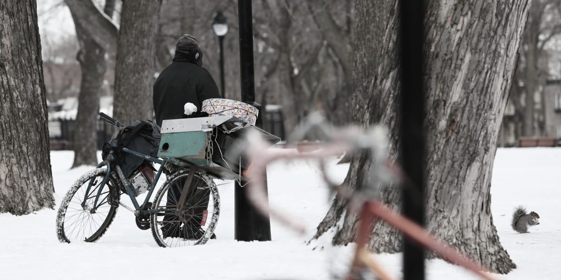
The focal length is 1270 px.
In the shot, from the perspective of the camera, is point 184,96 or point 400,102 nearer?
point 400,102

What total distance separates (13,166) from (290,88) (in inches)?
1513

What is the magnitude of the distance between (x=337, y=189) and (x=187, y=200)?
850 centimetres

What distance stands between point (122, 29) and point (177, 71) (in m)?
12.2

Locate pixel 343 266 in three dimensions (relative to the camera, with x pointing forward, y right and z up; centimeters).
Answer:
(365, 18, -36)

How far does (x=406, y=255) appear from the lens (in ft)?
8.25

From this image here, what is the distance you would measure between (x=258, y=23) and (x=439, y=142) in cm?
4817

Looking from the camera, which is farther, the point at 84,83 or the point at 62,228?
the point at 84,83

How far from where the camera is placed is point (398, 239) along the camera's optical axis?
7.79 m

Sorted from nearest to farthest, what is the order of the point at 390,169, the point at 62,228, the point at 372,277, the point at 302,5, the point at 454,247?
1. the point at 390,169
2. the point at 372,277
3. the point at 454,247
4. the point at 62,228
5. the point at 302,5

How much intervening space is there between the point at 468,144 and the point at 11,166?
788cm

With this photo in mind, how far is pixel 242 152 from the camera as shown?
380 inches

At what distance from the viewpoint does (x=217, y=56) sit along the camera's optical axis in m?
55.8

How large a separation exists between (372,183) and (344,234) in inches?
223

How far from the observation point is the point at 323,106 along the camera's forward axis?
2.43 meters

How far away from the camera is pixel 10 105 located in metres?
14.4

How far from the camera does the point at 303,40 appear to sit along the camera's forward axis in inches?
2282

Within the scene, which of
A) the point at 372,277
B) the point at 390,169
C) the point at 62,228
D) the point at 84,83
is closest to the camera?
the point at 390,169

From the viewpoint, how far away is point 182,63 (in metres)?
11.7

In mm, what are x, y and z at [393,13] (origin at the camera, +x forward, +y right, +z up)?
(8266, 736, 823)

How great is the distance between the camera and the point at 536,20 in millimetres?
64562

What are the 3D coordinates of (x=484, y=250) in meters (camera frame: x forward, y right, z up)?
(7.77, 1.24, -0.68)

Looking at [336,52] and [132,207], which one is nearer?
[132,207]
